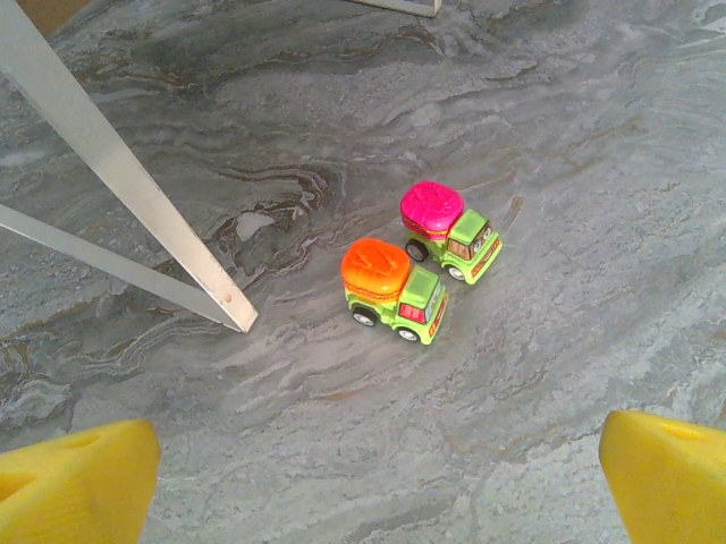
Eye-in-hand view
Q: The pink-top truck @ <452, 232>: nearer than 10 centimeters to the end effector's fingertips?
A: no
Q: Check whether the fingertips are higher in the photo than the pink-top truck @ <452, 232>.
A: no
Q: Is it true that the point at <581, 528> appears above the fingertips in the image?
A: no
